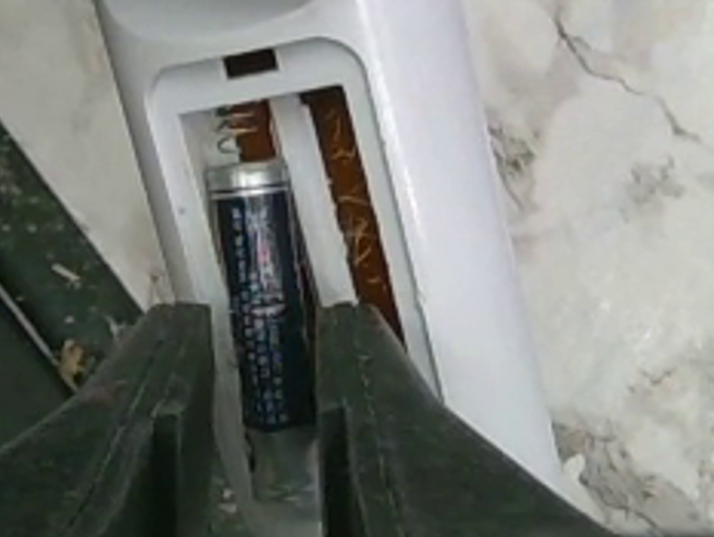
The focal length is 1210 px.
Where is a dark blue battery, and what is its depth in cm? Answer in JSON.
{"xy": [249, 188], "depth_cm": 14.5}
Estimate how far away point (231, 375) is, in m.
0.151
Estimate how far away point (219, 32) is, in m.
0.139
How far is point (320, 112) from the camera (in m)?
0.144
